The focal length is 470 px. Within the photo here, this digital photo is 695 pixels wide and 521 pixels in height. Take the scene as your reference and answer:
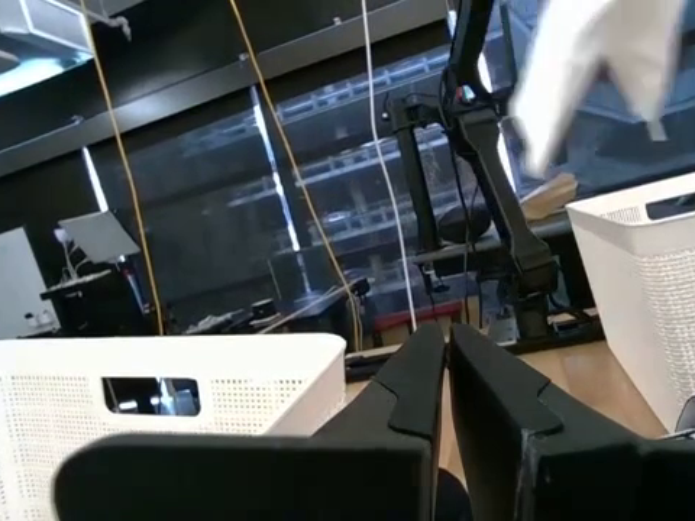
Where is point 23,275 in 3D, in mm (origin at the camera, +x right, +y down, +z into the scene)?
(-2465, 118, 3799)

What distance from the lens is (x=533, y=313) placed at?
0.73 metres

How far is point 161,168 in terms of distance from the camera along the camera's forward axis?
3.63 meters

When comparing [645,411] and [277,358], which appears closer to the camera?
[277,358]

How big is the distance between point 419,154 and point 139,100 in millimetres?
3059

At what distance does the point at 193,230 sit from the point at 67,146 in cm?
119.9

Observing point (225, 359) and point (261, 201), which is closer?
point (225, 359)

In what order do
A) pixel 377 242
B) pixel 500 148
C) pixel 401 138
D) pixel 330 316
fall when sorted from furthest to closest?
pixel 377 242 > pixel 330 316 > pixel 401 138 > pixel 500 148

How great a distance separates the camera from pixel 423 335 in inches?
3.62

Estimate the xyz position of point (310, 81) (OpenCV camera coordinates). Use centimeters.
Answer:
(-24.8, -123.3, 327.7)

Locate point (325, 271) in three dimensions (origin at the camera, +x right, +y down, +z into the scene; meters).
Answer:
(-0.153, 0.079, 3.401)

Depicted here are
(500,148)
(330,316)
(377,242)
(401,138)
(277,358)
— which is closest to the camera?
(277,358)

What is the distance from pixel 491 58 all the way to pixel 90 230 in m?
3.10

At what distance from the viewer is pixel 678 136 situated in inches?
108.37

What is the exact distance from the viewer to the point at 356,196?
10.819 feet

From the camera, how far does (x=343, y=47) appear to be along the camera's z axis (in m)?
3.16

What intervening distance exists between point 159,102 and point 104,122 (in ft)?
1.58

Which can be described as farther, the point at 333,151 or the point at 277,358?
the point at 333,151

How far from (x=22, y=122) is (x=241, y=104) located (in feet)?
5.96

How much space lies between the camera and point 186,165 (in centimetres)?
358.0

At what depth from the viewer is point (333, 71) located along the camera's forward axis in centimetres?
322.6

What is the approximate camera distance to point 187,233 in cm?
362.2

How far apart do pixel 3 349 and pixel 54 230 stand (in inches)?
160.06
